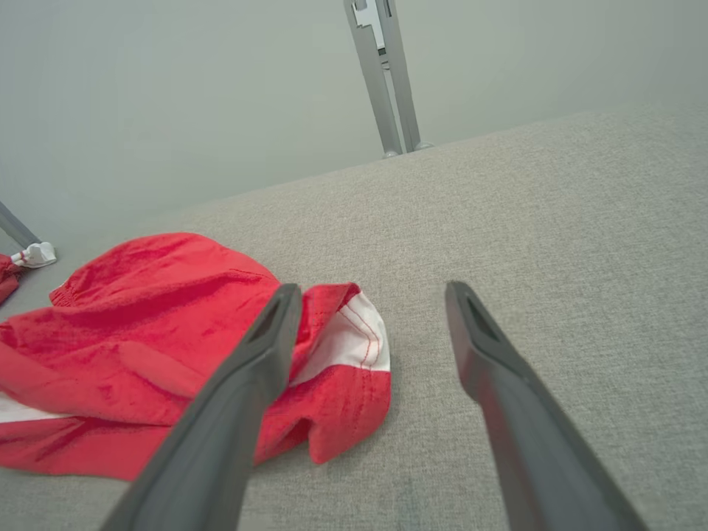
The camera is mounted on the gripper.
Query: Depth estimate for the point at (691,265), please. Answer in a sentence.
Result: In camera coordinates, the point at (691,265) has a depth of 20.7 cm.
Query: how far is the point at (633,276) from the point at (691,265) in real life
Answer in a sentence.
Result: The point at (633,276) lies at a distance from the point at (691,265) of about 3.3 cm.
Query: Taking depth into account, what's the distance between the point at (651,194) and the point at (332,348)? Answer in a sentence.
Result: distance from the point at (651,194) to the point at (332,348) is roughly 25.9 cm
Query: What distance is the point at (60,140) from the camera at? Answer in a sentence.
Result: The camera is separated from the point at (60,140) by 79.0 cm.
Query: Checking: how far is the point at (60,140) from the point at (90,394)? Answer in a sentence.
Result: The segment joining the point at (60,140) and the point at (90,394) has a length of 83.0 cm.
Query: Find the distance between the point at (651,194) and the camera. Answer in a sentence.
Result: The distance from the camera to the point at (651,194) is 25.9 cm.
